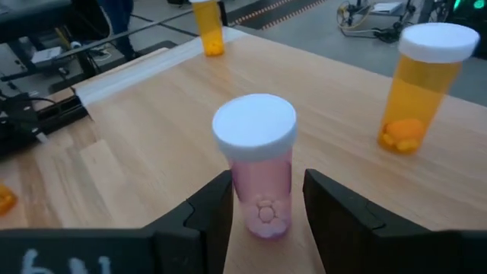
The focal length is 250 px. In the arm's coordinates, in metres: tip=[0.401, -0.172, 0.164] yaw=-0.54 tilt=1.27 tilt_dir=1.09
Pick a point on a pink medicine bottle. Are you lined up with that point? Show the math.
Pink medicine bottle: pixel (257, 176)
Going straight down, the gripper lands at: (270, 179)
Error right in the image ≈ -0.004 m
Error up in the image ≈ -0.015 m
Image right, in the arm's axes = (cos(yaw), sin(yaw)) = (cos(-0.54), sin(-0.54)) = (0.858, -0.514)
Image up, in the arm's axes = (-sin(yaw), cos(yaw)) = (0.514, 0.858)
Move = error right · image right + error up · image up = -0.004 · (0.858, -0.514) + (-0.015) · (0.514, 0.858) = (-0.011, -0.011) m
Goal = tip + move = (0.401, -0.172) + (-0.011, -0.011) = (0.390, -0.183) m
Length of the move = √((-0.011)² + (-0.011)²) = 0.016 m
Lined up (within 0.02 m)? 0.016 < 0.02, so yes
